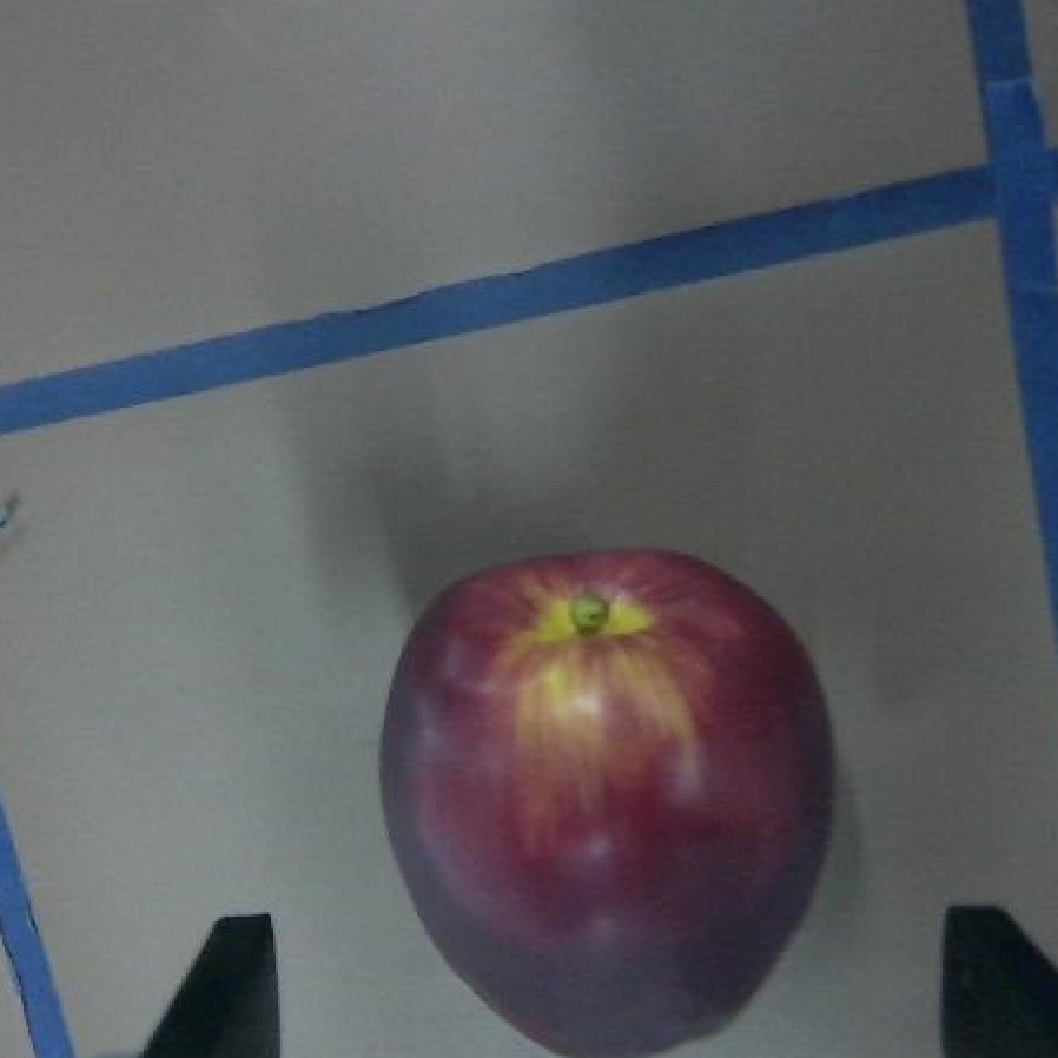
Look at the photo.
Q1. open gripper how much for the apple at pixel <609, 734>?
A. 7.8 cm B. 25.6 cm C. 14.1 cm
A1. A

